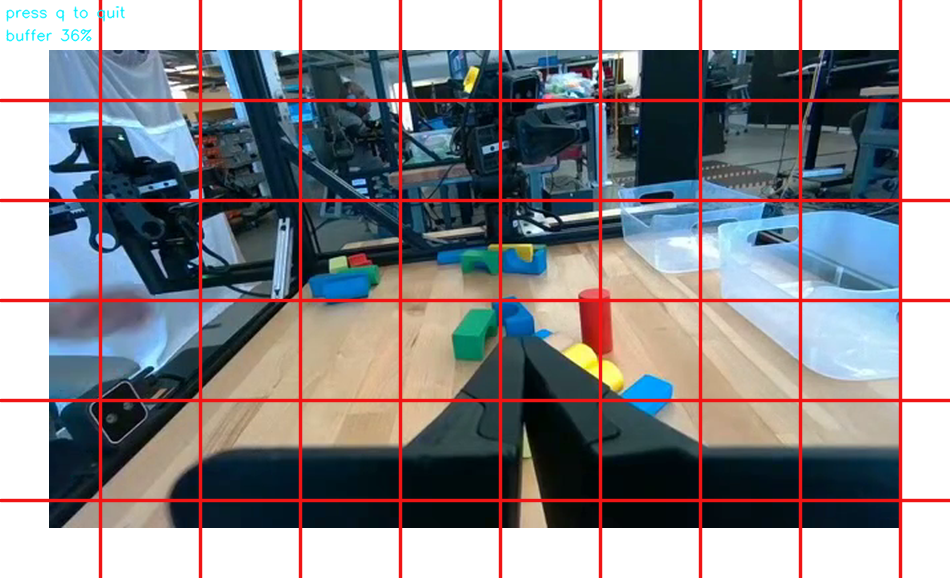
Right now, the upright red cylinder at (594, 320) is 313 millimeters from the gripper tips.
